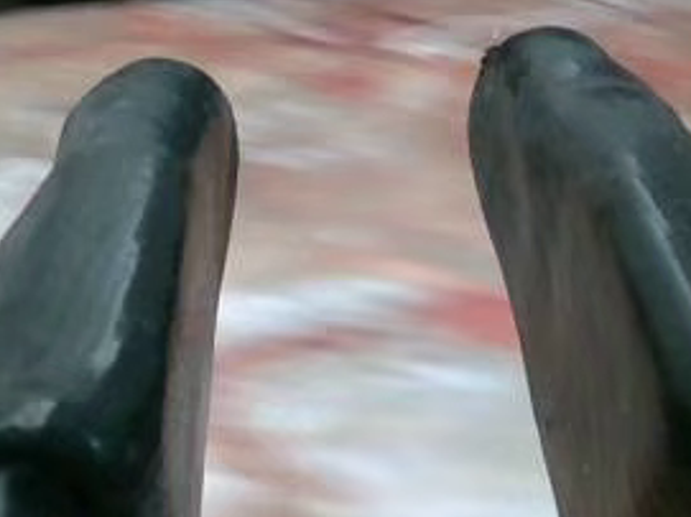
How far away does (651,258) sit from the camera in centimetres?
6.5

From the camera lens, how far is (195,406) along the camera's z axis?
0.235 ft

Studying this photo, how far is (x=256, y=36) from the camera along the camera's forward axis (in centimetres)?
79.6

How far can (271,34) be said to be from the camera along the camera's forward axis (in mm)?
799

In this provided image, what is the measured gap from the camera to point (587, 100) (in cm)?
8.1

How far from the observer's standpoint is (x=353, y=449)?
312 millimetres

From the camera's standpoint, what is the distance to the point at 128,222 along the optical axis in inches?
2.68

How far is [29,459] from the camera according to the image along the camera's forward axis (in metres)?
0.069

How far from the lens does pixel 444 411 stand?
0.324 meters
